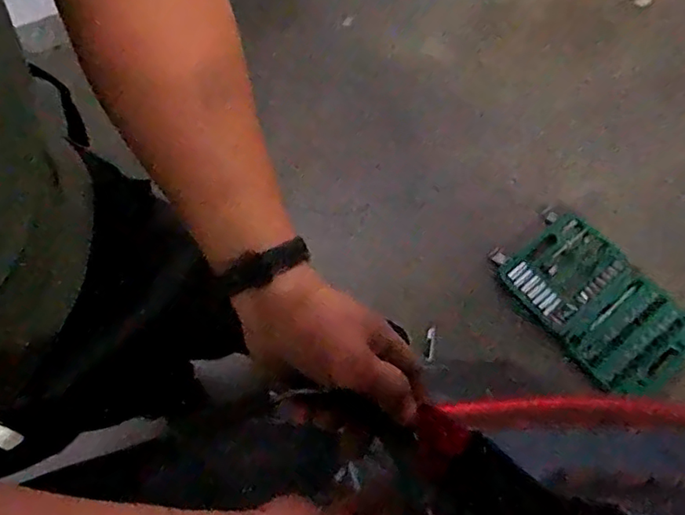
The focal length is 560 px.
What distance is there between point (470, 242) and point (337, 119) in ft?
1.460

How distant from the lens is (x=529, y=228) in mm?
1280

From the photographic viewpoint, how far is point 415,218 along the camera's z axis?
1.324 m

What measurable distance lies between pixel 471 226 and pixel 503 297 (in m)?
0.179

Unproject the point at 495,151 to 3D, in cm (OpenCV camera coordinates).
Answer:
(37.3, -26.0, 137.5)

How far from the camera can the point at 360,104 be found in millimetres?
1432

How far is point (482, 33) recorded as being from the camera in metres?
1.479

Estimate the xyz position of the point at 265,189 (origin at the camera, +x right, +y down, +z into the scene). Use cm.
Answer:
(-4.8, -4.3, 34.8)

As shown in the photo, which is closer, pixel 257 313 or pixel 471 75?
pixel 257 313

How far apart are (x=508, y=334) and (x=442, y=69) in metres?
0.686

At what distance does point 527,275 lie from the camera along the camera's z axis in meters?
1.243

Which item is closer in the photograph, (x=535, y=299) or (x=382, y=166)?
(x=535, y=299)

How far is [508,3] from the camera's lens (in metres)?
1.487

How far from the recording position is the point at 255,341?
0.373 m

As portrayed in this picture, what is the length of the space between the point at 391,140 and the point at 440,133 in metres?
0.120

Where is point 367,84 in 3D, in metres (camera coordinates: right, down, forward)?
(0.065, -0.449, 1.448)

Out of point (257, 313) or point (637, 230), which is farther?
point (637, 230)

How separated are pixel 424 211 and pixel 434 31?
0.528 m

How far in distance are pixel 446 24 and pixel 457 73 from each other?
0.573 feet

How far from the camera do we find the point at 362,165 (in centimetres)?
136.3

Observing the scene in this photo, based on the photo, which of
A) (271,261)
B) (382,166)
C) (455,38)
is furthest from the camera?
(455,38)

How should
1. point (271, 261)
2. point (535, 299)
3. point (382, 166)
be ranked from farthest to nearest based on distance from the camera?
point (382, 166) → point (535, 299) → point (271, 261)

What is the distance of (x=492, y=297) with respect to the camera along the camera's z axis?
1254mm
